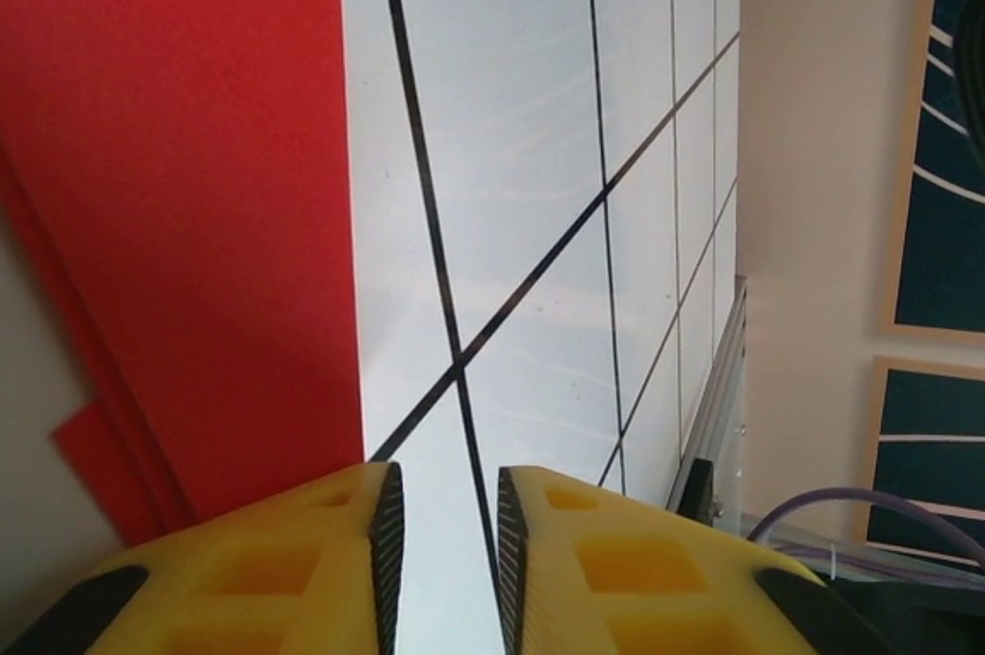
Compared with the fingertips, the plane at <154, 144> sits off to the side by 3.3 centimetres to the left.
